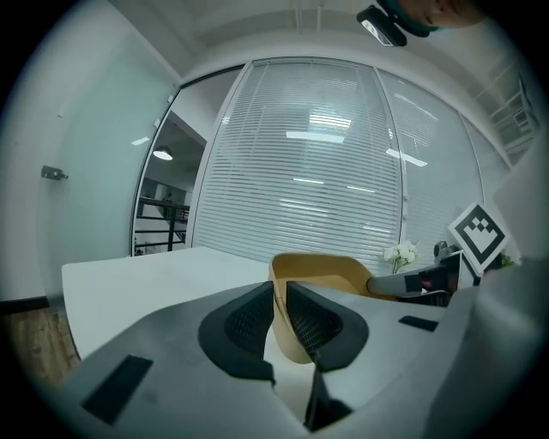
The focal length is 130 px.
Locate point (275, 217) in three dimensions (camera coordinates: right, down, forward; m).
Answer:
(-0.002, -0.009, 0.603)

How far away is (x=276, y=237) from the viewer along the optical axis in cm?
59.4

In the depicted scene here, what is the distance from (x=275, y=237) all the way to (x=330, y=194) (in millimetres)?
325

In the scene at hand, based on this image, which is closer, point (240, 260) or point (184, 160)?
point (240, 260)

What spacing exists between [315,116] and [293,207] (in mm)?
551

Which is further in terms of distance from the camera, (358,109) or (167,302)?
(358,109)

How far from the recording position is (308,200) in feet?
1.921

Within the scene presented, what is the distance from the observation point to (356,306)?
0.200 ft

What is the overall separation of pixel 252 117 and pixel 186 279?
2.863 ft

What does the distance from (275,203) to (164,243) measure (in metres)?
1.823

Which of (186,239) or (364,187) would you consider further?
(186,239)

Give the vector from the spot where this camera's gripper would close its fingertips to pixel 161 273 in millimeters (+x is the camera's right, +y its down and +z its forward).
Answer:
(-319, 96, 161)

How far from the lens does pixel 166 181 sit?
2.121m

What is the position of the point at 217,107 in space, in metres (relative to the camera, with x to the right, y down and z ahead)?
(-1.023, -1.952, 1.743)

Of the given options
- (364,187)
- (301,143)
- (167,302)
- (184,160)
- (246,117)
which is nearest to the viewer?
(167,302)

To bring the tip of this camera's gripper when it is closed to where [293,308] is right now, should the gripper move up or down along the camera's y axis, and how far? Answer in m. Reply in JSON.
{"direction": "down", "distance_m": 0.022}

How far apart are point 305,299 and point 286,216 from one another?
0.517 metres

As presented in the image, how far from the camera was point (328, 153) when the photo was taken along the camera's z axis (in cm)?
58.4

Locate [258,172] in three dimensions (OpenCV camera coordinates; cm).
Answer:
(-8.9, -23.6, 63.4)

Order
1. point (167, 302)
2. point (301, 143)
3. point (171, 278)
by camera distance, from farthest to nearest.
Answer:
1. point (301, 143)
2. point (171, 278)
3. point (167, 302)

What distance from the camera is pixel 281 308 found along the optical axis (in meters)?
0.099

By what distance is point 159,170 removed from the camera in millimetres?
1854

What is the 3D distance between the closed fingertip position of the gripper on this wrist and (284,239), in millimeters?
481

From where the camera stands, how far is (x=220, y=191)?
2.158 feet

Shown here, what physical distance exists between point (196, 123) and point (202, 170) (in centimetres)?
162.6

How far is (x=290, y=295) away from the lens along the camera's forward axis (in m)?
0.101

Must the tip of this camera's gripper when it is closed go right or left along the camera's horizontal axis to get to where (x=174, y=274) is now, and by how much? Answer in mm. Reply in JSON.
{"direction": "left", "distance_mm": 292}
